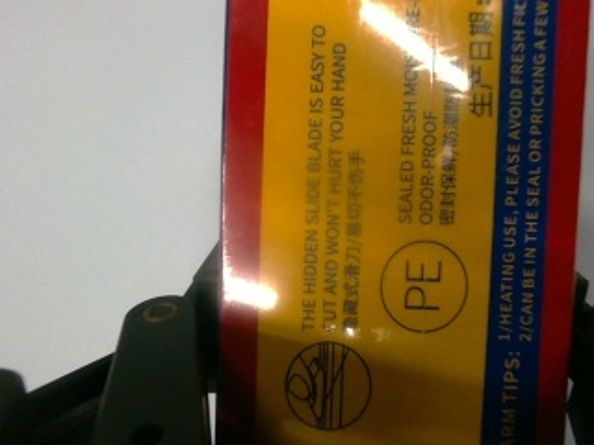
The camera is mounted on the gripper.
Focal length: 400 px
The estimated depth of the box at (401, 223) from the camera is 6.5 centimetres.
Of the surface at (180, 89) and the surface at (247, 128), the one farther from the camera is the surface at (180, 89).
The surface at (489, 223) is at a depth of 6.4 centimetres.
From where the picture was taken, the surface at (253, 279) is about 7.0 centimetres away.
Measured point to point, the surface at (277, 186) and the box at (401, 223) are 2.2 centimetres apart.
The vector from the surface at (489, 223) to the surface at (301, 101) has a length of 3.7 centimetres.
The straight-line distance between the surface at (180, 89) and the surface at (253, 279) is 16.5 centimetres.
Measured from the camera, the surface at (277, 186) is 6.8 centimetres away.
